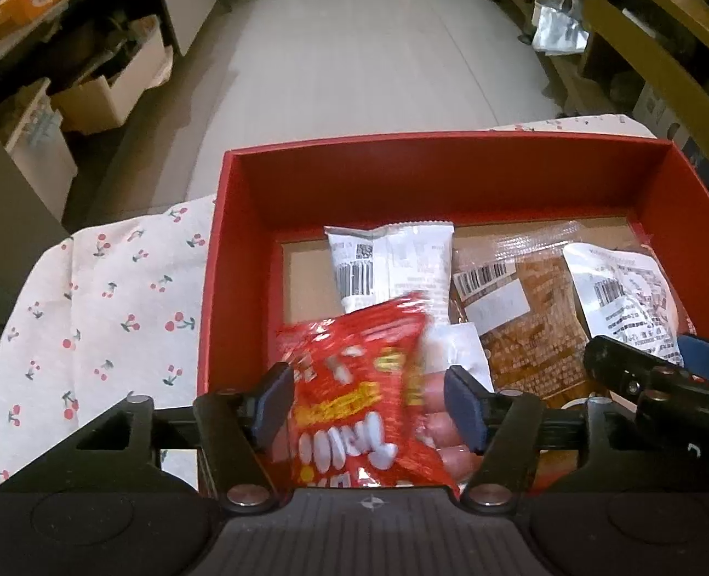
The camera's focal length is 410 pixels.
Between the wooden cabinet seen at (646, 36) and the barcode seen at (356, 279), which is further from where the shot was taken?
The wooden cabinet.
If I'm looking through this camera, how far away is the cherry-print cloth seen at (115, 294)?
Approximately 232 millimetres.
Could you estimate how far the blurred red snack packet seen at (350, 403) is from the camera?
Approximately 153 millimetres.
